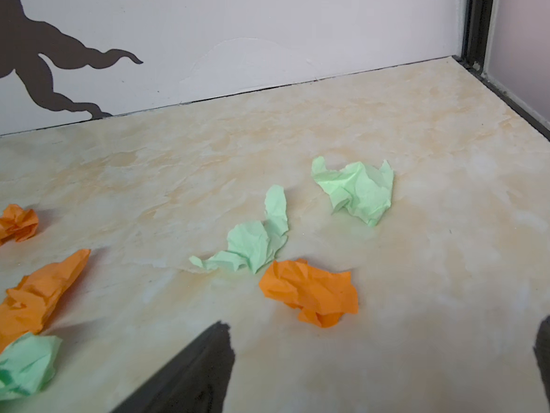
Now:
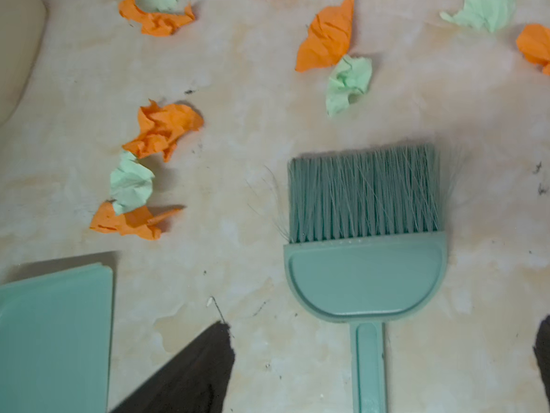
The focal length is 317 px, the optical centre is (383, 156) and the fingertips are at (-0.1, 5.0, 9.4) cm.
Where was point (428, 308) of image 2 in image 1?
out of view
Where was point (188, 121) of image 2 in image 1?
out of view
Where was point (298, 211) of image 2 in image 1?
out of view
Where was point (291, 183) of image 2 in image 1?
out of view
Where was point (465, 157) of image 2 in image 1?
out of view
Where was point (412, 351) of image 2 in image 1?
out of view
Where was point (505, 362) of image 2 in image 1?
out of view
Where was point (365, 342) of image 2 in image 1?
out of view
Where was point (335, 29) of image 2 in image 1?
[32, 295]
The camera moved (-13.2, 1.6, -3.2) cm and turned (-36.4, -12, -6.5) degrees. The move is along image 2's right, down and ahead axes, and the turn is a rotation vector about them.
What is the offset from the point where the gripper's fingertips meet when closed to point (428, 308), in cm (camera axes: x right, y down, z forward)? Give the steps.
Match in image 1: out of view, so can't triangulate
Depth ≈ 21.8 cm
Right of the camera ≈ 3.1 cm
Down from the camera ≈ 9.8 cm
Offset = (right, down, depth) - fingertips = (3.1, 9.8, 21.8) - (-0.1, 5.0, 9.4) = (3.2, 4.8, 12.4) cm
Would closing now pinch that exact spot? no
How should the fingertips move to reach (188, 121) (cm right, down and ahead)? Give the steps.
Match in image 1: out of view, so can't triangulate
Depth ≈ 28.4 cm
Right of the camera ≈ -17.5 cm
Down from the camera ≈ -2.9 cm
Offset = (right, down, depth) - fingertips = (-17.5, -2.9, 28.4) - (-0.1, 5.0, 9.4) = (-17.4, -7.9, 19.0) cm
Would closing now pinch that exact spot? no
